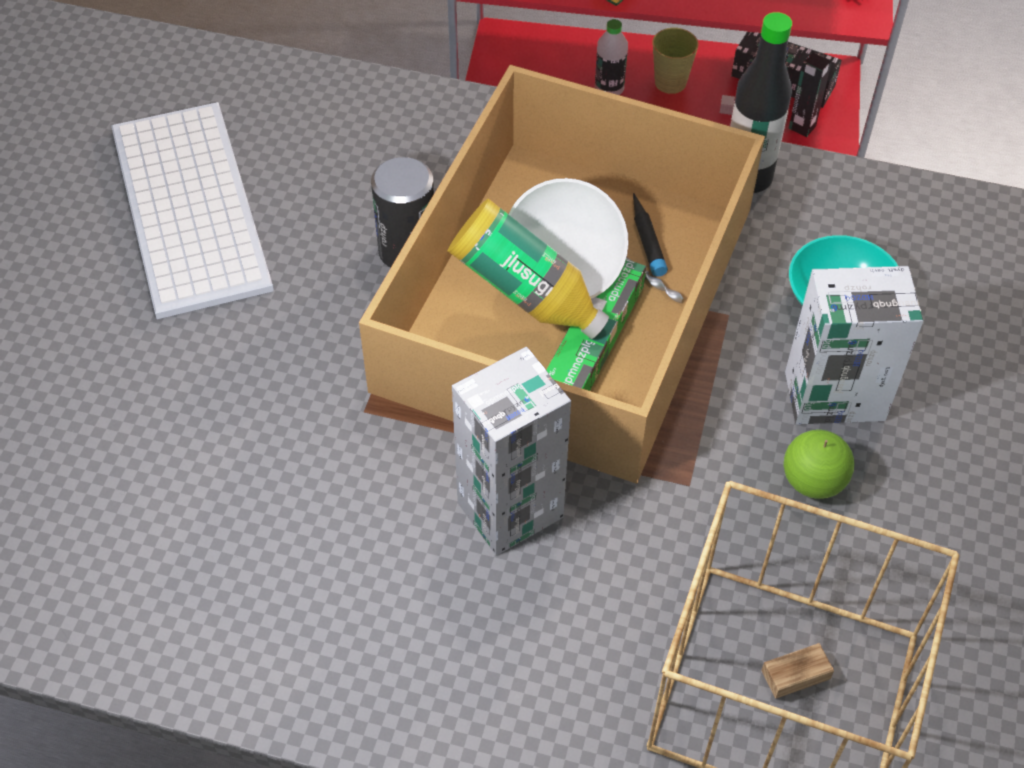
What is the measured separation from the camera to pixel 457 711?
1343 mm

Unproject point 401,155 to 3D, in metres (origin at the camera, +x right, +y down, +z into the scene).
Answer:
(-0.132, -0.272, 1.750)

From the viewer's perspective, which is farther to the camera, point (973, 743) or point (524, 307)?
point (524, 307)

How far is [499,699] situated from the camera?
4.429 feet

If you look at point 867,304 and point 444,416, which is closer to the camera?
point 867,304

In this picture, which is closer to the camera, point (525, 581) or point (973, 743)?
point (973, 743)

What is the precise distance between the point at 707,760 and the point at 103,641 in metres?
0.571

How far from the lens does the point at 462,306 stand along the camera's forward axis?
5.293 feet

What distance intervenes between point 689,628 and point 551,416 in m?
0.258

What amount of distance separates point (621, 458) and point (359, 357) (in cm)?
31.3

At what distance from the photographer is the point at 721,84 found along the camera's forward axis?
3.004 metres

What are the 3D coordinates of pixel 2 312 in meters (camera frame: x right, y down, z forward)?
(-0.558, -0.078, 1.609)

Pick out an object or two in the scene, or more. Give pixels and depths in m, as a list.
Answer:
- block [797, 670]: 1.346 m
- box [511, 449]: 1.297 m

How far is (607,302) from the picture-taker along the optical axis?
157.0 cm

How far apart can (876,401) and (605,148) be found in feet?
1.448

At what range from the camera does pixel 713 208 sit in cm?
169.9

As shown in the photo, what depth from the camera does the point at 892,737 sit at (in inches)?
52.14

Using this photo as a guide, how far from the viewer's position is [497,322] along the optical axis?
1.601 meters
